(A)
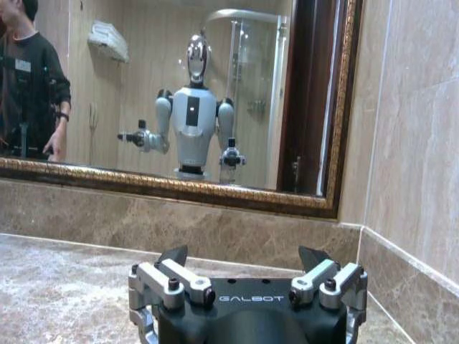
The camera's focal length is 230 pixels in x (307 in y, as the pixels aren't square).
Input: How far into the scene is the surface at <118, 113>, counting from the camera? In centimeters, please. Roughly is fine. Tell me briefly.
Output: Estimated at 291 centimeters.
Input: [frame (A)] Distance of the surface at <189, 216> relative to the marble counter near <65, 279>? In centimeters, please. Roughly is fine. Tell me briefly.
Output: Estimated: 37 centimeters.
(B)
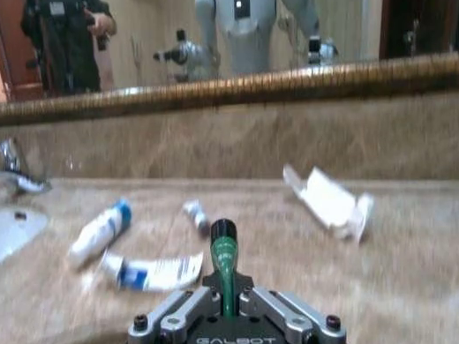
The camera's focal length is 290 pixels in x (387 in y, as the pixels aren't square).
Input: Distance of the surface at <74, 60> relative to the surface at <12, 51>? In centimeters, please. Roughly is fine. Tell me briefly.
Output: roughly 100 centimeters
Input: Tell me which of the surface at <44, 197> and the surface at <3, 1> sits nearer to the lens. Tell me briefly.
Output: The surface at <44, 197> is in front.
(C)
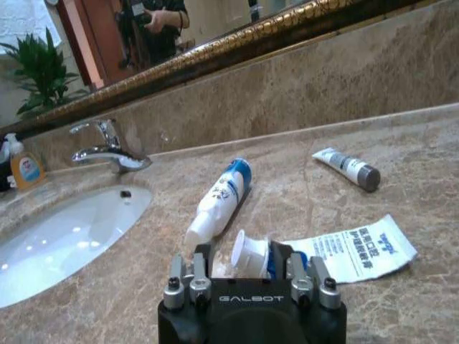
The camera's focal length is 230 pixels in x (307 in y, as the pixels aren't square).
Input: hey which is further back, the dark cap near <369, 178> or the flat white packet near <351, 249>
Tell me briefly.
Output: The dark cap is farther.
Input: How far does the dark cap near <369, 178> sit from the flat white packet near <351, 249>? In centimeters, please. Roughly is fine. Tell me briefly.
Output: It comes to 9 centimeters.
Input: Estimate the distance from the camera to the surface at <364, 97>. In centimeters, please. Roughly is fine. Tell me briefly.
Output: Somewhere near 43 centimeters.
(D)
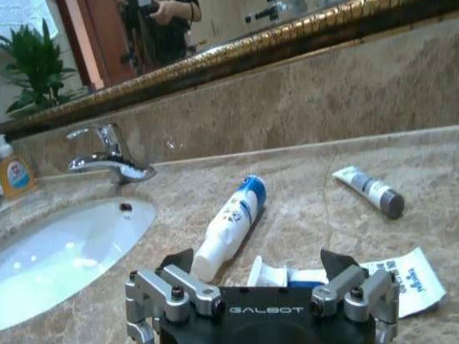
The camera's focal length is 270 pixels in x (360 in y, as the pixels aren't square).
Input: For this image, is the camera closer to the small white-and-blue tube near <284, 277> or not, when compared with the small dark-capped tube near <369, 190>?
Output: yes
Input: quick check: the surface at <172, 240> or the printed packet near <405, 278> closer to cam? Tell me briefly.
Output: That's the printed packet near <405, 278>.
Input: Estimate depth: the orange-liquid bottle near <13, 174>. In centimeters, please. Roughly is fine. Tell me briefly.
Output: It's roughly 94 centimeters from the lens.
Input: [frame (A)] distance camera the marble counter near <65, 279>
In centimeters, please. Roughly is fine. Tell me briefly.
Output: Maybe 62 centimeters.
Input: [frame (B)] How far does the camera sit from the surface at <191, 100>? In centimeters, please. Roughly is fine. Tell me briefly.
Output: Around 66 centimeters.
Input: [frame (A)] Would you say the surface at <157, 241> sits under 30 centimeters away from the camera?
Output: no
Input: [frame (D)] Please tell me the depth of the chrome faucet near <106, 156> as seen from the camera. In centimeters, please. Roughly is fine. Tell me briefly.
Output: 64 centimeters or so.
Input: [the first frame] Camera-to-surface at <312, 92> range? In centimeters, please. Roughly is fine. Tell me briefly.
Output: Around 153 centimeters.
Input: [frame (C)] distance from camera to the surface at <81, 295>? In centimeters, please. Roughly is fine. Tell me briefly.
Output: The depth is 29 centimeters.
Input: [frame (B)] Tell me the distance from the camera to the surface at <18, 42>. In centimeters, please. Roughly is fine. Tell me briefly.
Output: I'd say 217 centimeters.
